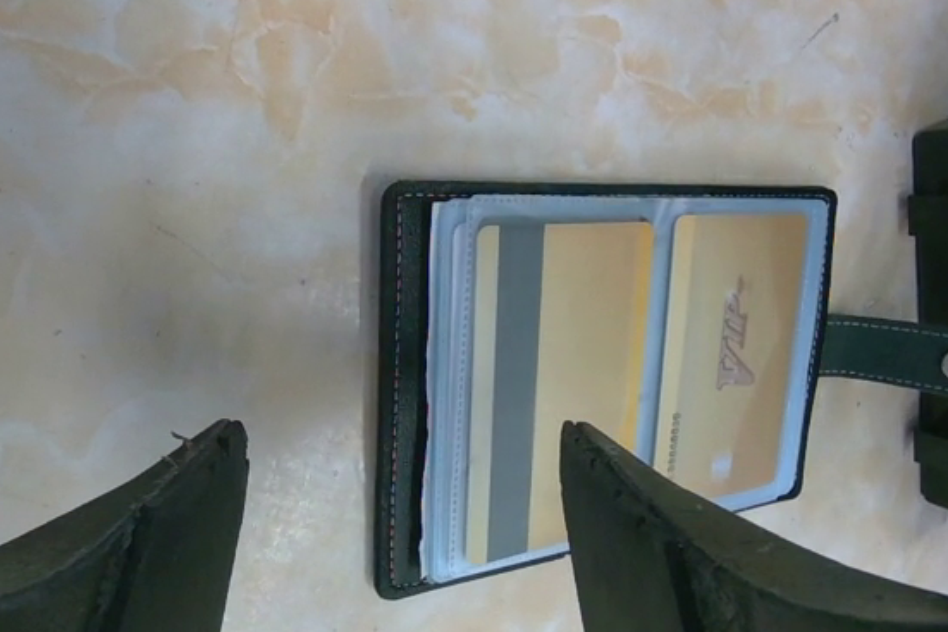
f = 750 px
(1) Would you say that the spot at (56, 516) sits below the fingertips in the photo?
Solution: yes
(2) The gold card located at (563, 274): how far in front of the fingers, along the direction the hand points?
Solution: roughly 49mm
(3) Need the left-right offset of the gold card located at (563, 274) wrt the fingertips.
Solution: 40mm to the right
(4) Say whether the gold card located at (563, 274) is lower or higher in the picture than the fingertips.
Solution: higher
